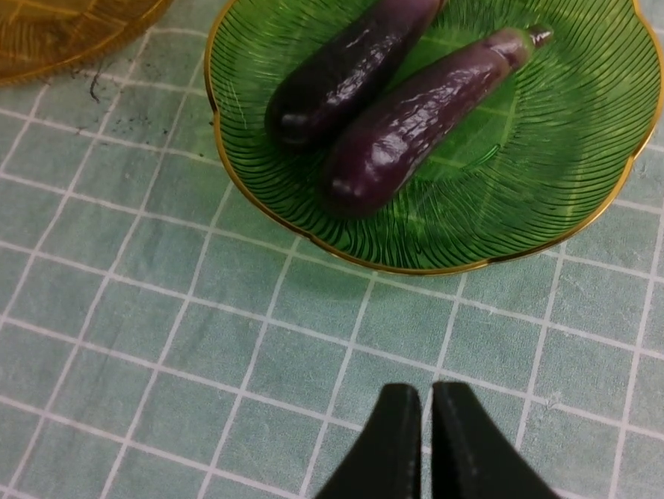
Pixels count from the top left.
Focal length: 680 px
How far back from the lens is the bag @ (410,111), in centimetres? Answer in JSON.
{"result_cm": null}
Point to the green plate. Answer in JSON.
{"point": [580, 164]}
